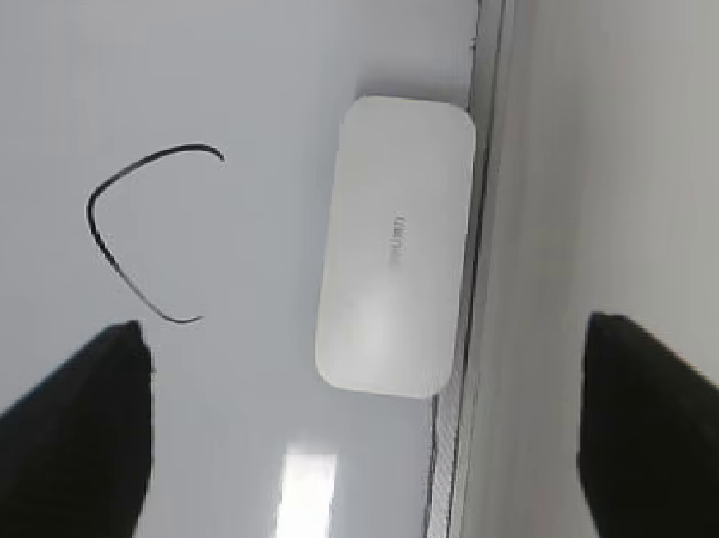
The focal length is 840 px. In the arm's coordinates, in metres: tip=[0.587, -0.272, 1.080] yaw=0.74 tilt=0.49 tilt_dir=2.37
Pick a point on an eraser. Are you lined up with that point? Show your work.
Eraser: at (396, 248)
Going straight down, the gripper lands at: (369, 293)
Gap right in the picture ≈ 0.012 m
Gap up in the picture ≈ 0.021 m
Picture right, in the arm's axes = (cos(yaw), sin(yaw)) = (cos(0.74), sin(0.74)) = (0.738, 0.674)
Picture up, in the arm's axes = (-sin(yaw), cos(yaw)) = (-0.674, 0.738)
Move = gap right · picture right + gap up · picture up = 0.012 · (0.738, 0.674) + 0.021 · (-0.674, 0.738) = (-0.005, 0.024) m
Goal = tip + move = (0.587, -0.272) + (-0.005, 0.024) = (0.582, -0.248) m
Distance to move = √((-0.005)² + 0.024²) = 0.025 m
Lined up (within 0.02 m)? 0.025 ≥ 0.02, so no
